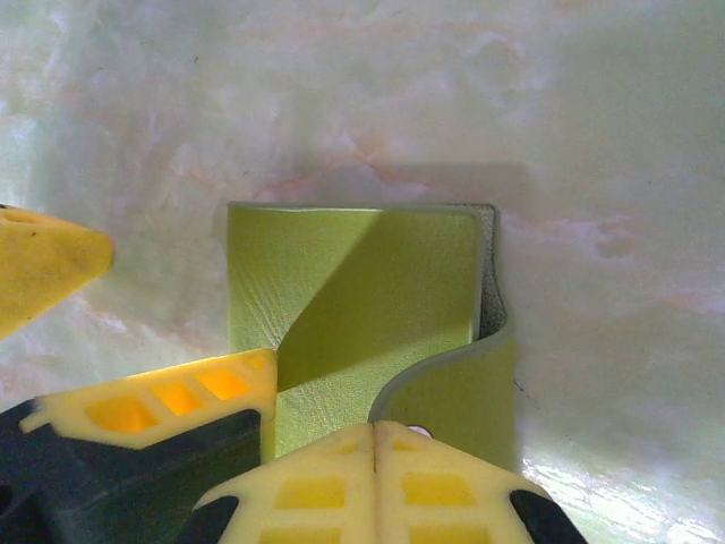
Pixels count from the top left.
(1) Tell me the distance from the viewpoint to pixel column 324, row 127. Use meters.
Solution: 0.13 meters.
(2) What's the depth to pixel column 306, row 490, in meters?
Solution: 0.07 meters.
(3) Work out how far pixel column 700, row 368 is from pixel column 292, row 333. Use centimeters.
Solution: 9 centimeters.
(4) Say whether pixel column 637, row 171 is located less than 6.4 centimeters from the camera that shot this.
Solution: No.
